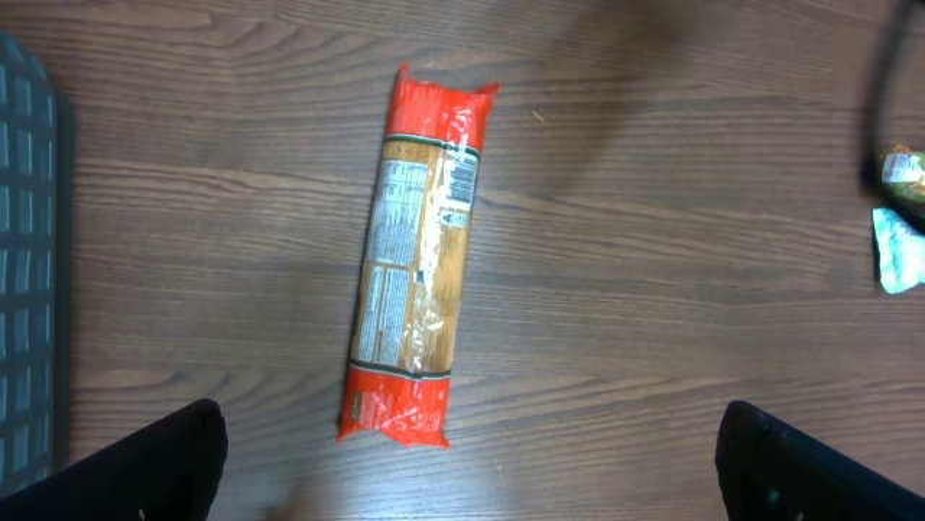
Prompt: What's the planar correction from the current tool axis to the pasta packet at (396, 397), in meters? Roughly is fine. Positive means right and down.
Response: -0.05, 0.18

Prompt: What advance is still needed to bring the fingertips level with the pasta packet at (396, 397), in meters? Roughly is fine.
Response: 0.21

